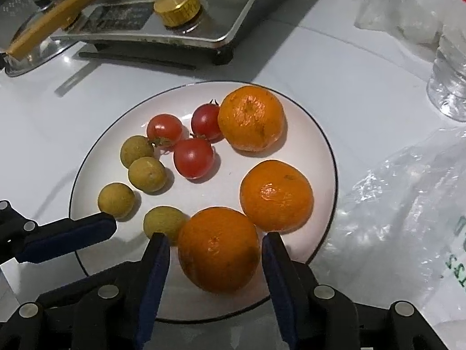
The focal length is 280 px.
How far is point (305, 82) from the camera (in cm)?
24.5
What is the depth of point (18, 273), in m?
0.18
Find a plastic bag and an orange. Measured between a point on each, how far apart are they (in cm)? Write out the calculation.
Plastic bag: pixel (415, 222), depth ≈ 10.6 cm
Orange: pixel (275, 194), depth ≈ 14.0 cm
Difference in the image plane ≈ 6.7 cm
Depth difference = 14.0 − 10.6 = 3.4 cm
Distance = √(difference in the image plane² + depth difference²) = √(6.7² + 3.4²) = 7.5 cm
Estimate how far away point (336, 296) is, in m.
0.07
